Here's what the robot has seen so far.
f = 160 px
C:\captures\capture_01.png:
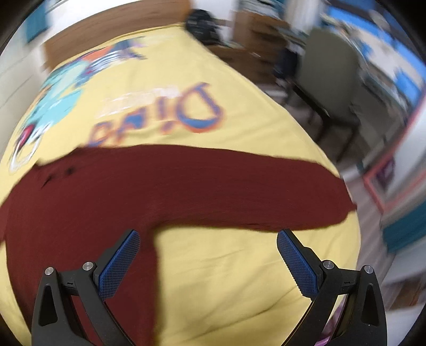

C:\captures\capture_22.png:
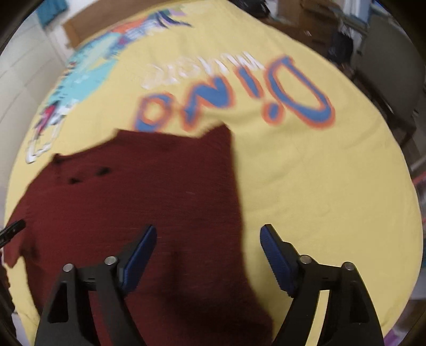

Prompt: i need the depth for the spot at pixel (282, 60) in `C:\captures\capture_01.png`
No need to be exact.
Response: 1.11 metres.

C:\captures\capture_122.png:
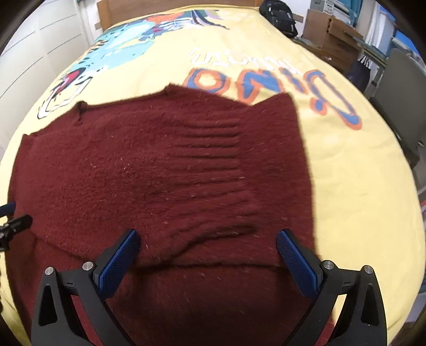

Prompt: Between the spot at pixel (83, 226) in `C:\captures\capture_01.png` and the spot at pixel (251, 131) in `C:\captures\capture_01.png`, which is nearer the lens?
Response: The spot at pixel (83, 226) in `C:\captures\capture_01.png`.

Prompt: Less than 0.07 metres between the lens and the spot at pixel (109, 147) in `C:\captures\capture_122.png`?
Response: No.

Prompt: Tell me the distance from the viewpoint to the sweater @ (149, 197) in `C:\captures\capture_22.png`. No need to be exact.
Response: 0.18 metres.

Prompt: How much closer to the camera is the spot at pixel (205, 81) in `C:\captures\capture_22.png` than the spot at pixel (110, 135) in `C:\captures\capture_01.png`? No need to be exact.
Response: 0.07 metres.

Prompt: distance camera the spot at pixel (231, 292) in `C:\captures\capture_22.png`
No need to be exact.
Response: 0.13 metres.

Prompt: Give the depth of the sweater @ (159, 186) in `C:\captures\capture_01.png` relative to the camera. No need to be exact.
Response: 0.26 metres.

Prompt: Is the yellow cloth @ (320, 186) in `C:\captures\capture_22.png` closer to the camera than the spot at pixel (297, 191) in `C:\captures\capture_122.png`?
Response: No.

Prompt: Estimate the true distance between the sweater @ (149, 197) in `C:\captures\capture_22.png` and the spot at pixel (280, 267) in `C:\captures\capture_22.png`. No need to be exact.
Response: 0.15 metres.

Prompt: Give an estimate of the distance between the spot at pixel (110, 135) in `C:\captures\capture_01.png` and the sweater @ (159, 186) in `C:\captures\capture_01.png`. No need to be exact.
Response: 0.21 metres.

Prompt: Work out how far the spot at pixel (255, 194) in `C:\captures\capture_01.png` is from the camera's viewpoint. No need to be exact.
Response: 0.27 metres.

